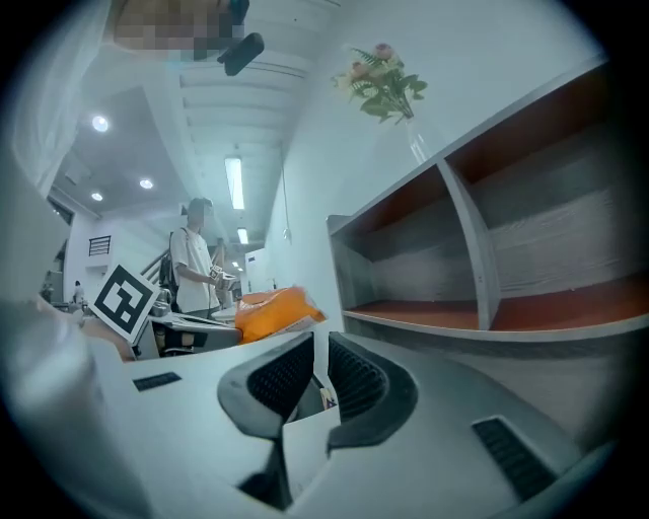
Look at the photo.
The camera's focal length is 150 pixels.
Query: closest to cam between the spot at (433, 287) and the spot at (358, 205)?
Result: The spot at (433, 287), by the look of it.
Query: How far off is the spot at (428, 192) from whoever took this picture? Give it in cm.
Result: Looks like 22.3 centimetres.
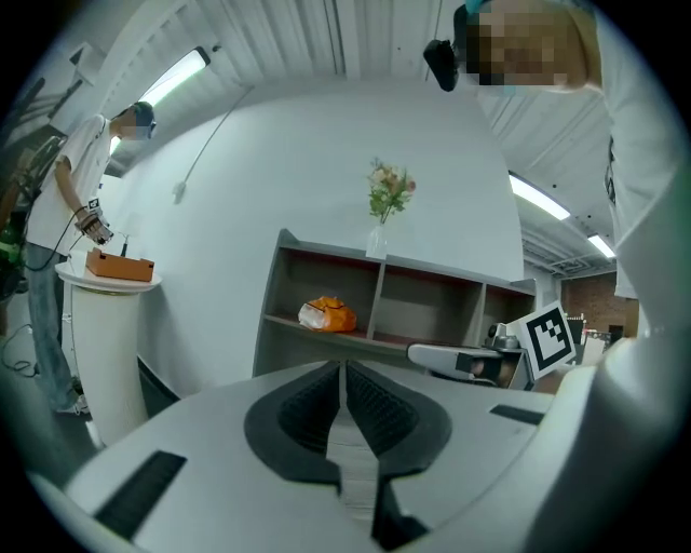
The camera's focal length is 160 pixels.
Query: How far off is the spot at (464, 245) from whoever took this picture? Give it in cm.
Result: Looks like 54.3 centimetres.
